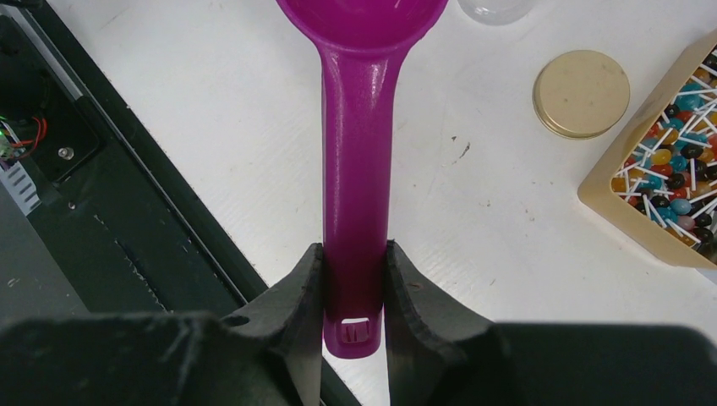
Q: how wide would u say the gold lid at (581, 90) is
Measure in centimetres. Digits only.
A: 8.5
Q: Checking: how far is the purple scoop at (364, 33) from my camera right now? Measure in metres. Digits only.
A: 0.101
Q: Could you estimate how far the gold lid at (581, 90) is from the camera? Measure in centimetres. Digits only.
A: 33.6
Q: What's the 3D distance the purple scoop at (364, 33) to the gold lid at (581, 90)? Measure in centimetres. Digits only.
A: 31.7
